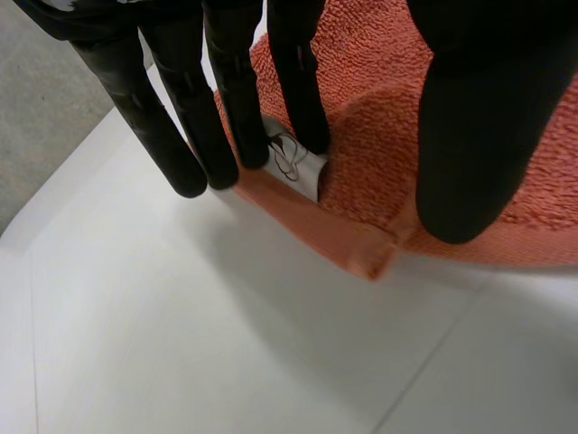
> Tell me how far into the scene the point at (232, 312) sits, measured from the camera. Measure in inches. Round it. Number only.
6
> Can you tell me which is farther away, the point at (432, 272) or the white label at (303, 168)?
white label at (303, 168)
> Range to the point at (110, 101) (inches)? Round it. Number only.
20
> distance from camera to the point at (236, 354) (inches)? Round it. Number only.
6
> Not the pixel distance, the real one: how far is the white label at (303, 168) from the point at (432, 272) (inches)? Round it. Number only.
3
